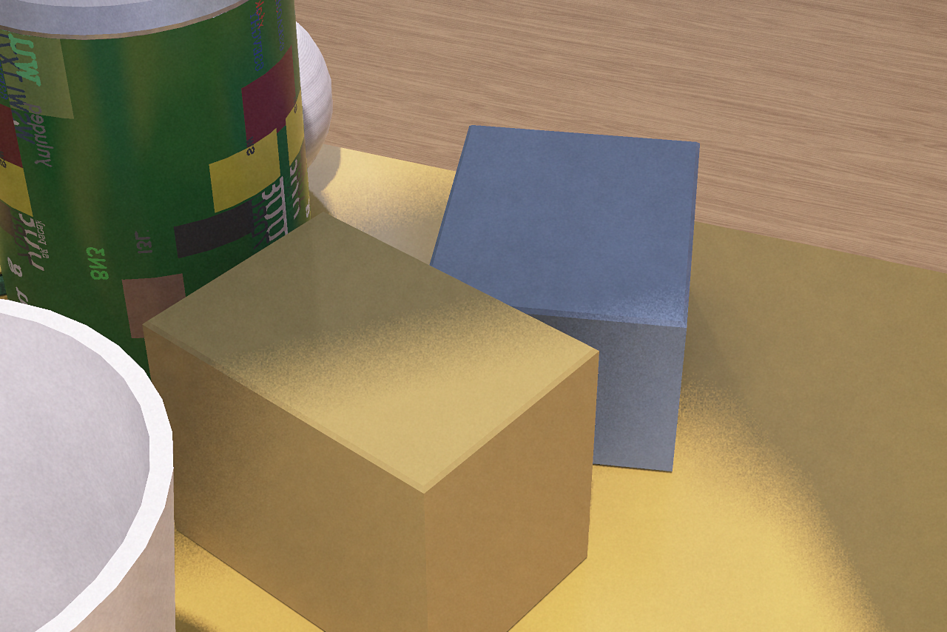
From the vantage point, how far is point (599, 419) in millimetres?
366

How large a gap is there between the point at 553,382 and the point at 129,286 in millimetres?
103

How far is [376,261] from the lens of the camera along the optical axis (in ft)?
1.109

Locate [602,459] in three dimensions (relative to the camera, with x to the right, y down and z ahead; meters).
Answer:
(0.030, 0.033, 0.373)

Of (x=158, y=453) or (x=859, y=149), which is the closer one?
(x=158, y=453)

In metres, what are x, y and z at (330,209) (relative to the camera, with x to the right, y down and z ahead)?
(-0.040, -0.030, 0.457)

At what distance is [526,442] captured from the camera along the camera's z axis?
308 millimetres

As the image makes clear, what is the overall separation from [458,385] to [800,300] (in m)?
0.147

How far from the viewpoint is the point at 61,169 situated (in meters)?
0.338

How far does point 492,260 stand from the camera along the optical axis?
0.364 m

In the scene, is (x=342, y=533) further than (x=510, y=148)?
No

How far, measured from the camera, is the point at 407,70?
2.103 meters

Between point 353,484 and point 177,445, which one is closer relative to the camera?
point 353,484

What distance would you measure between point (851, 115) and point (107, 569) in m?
1.908

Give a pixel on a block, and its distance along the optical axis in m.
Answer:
(587, 261), 0.363 m

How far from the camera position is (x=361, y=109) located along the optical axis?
202.8 centimetres

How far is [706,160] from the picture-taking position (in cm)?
193.3
